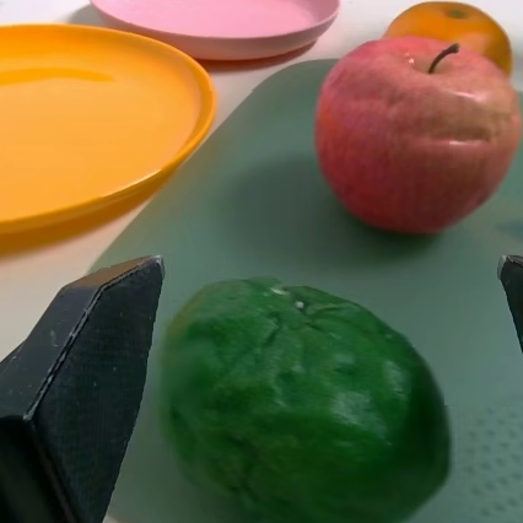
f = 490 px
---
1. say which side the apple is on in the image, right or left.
right
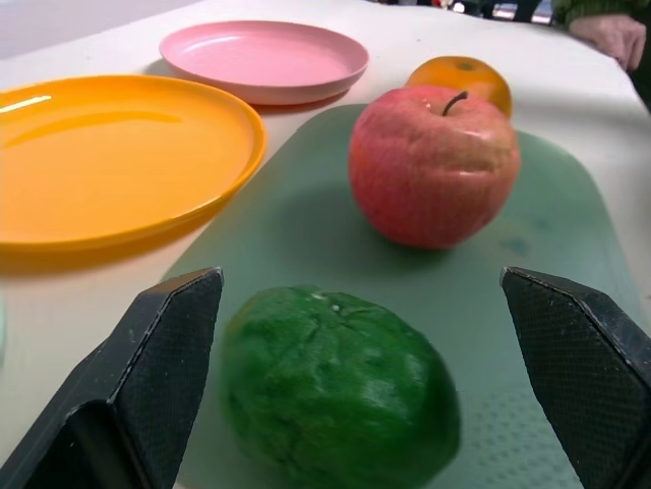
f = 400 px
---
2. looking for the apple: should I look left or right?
right
